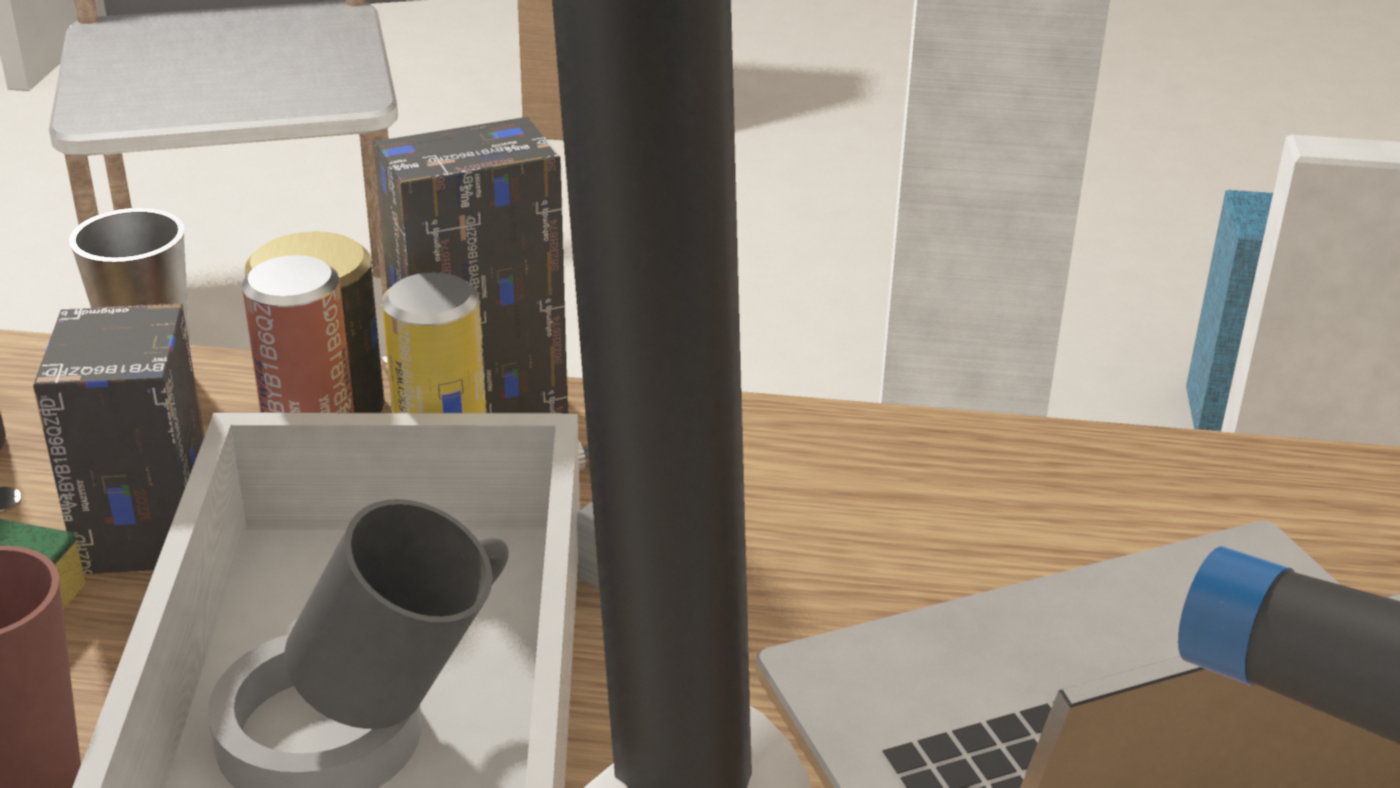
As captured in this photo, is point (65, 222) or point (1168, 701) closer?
point (1168, 701)

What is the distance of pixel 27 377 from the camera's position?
1.130m

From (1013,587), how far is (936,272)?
41.78 inches

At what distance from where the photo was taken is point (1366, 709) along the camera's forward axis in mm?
397

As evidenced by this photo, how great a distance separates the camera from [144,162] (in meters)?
3.178

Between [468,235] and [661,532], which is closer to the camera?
[661,532]

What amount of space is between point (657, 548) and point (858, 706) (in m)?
0.364

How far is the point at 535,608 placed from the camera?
0.943 m

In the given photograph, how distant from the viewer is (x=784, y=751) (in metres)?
0.622

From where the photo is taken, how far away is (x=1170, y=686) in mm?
615

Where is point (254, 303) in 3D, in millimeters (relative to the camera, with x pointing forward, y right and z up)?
(962, -244, 50)

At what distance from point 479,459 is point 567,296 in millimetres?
1840

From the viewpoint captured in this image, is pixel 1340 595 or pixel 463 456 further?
pixel 463 456

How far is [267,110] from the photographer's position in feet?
7.467

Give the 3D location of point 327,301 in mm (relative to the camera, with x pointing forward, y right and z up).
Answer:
(970, -206, 51)

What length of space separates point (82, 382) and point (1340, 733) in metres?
0.622

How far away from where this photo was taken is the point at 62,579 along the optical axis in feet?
3.058
